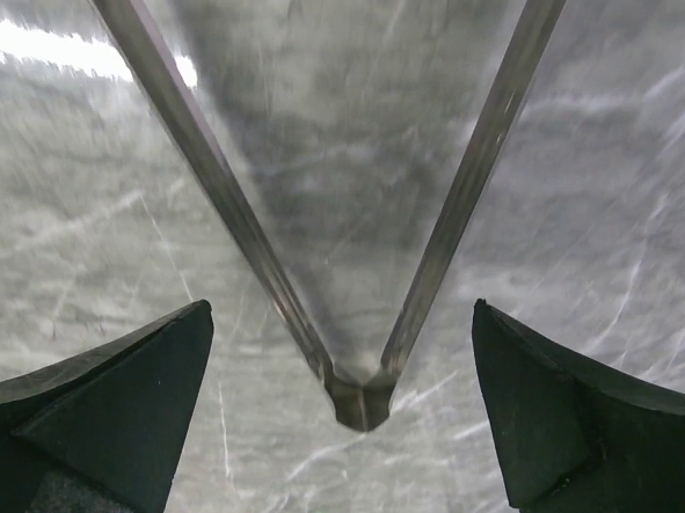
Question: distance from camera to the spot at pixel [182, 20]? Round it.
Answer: Roughly 12 centimeters.

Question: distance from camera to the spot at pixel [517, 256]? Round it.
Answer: Roughly 17 centimeters.

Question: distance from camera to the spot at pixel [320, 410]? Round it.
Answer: Roughly 23 centimeters.

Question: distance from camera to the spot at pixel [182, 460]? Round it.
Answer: Roughly 25 centimeters.

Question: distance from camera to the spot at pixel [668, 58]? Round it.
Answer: Roughly 12 centimeters.

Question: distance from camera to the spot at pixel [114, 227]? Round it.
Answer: Roughly 16 centimeters.

